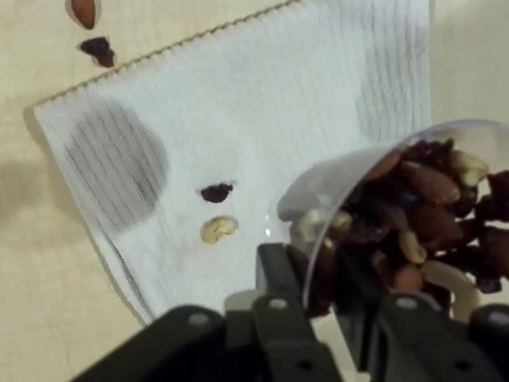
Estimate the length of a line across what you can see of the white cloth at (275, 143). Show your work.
Real size: about 22.7 cm
Opposite edges: (88, 224), (428, 77)
Size in the image = sqrt((428 - 88)^2 + (224 - 77)^2) = 370 px
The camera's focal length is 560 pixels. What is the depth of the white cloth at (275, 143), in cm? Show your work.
Distance = focal length * real size / size in the image = 560 * 22.7 / 370 = 34.4 cm
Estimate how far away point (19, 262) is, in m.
0.358
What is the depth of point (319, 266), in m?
0.156
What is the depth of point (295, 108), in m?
0.335
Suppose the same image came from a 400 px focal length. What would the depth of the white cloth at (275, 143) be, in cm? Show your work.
Distance = focal length * real size / size in the image = 400 * 22.7 / 370 = 24.5 cm
